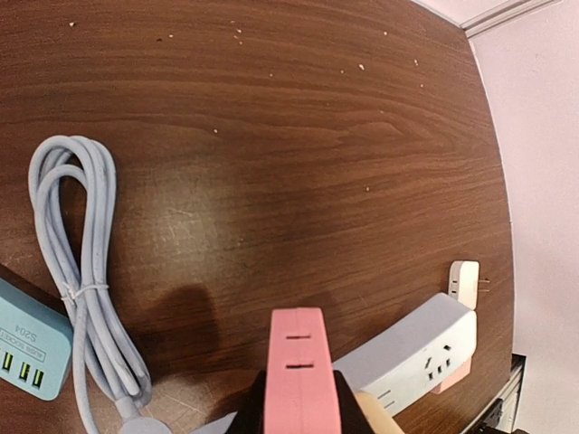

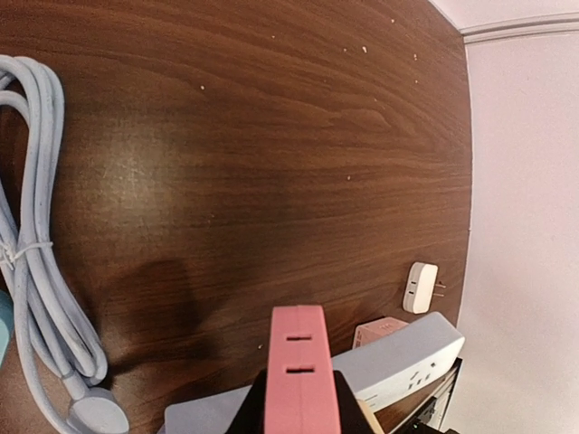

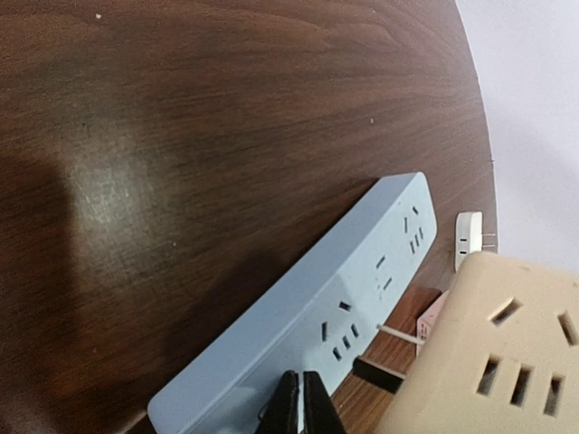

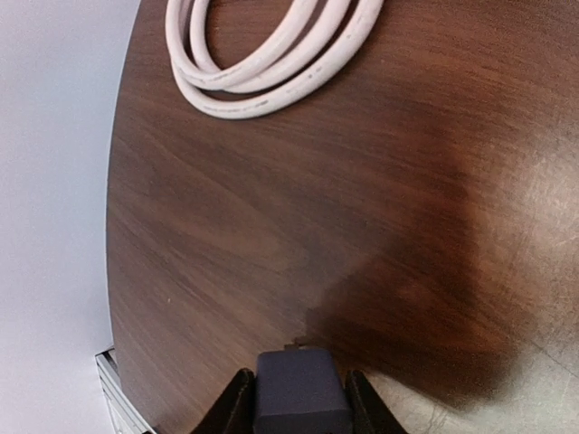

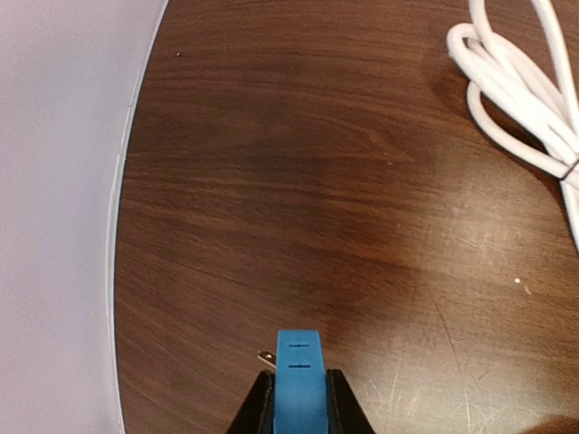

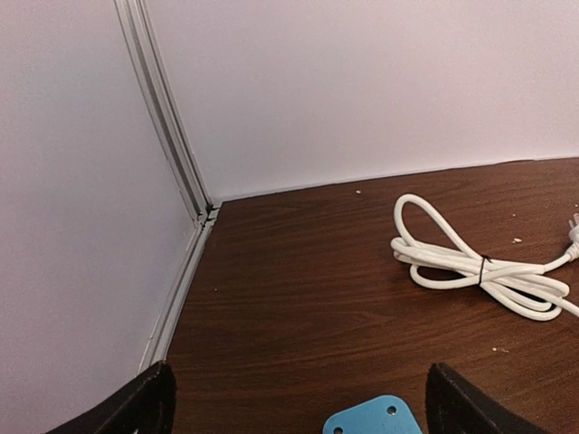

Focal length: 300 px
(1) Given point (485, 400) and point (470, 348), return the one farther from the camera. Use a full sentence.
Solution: Between point (485, 400) and point (470, 348), the greater distance from the camera belongs to point (470, 348).
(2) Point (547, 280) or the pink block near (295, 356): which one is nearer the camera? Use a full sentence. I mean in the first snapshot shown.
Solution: Between point (547, 280) and the pink block near (295, 356), the one that comes first in depth is the pink block near (295, 356).
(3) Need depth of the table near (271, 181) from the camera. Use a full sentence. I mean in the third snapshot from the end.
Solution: Seen from the camera, the table near (271, 181) lies at a depth of 0.115 m.
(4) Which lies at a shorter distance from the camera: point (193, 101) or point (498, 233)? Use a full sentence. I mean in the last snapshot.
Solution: Checking point (193, 101) against point (498, 233), the one with less depth is point (498, 233).
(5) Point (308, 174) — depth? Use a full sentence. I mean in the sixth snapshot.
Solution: Relative to the camera, point (308, 174) sits at a depth of 0.465 m.
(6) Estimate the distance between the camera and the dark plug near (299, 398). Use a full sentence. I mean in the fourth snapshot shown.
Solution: The dark plug near (299, 398) has a depth from the camera of 0.077 m.
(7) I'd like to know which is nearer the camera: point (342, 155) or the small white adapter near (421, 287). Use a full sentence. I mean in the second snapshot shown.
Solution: Checking point (342, 155) against the small white adapter near (421, 287), the one with less depth is point (342, 155).
